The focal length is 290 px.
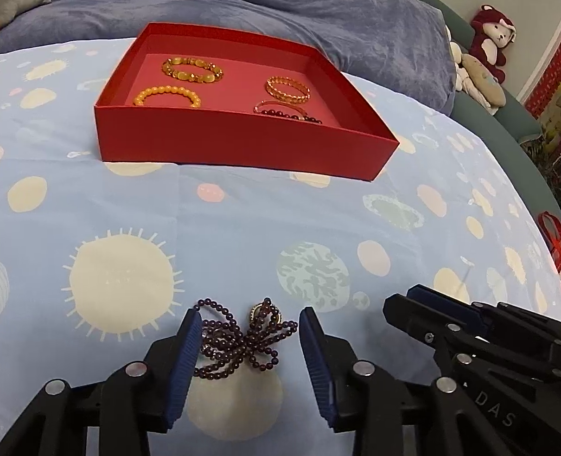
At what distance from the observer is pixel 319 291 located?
0.572ft

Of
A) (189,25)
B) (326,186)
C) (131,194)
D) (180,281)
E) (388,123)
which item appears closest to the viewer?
(180,281)

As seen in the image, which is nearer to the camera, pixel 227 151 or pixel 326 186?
pixel 227 151

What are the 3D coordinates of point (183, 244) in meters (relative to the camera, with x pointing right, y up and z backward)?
(-0.057, -0.009, -0.163)

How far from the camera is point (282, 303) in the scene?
161 millimetres

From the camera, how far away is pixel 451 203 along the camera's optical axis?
1.006 ft

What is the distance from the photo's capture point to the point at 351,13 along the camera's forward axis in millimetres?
982

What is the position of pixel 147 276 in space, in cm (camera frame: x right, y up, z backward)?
(-7.3, -2.7, -14.3)

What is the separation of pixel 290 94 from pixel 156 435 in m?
0.357

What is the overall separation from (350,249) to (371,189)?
82 millimetres

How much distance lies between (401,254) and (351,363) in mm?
158

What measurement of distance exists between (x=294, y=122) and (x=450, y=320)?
0.517 feet

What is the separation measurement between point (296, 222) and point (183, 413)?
14.2 centimetres

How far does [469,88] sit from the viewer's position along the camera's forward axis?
52.99 inches

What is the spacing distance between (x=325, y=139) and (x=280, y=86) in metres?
0.172

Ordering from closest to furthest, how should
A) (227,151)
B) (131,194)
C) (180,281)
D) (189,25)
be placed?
(180,281), (131,194), (227,151), (189,25)

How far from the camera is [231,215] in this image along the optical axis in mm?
187

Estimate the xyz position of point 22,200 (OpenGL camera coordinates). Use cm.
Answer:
(-17.5, 2.2, -13.6)

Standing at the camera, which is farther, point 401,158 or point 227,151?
point 401,158

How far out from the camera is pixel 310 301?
16.8 cm

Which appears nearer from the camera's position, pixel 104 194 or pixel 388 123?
pixel 104 194

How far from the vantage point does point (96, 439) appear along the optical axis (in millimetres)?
83

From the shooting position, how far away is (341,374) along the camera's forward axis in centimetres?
7.8
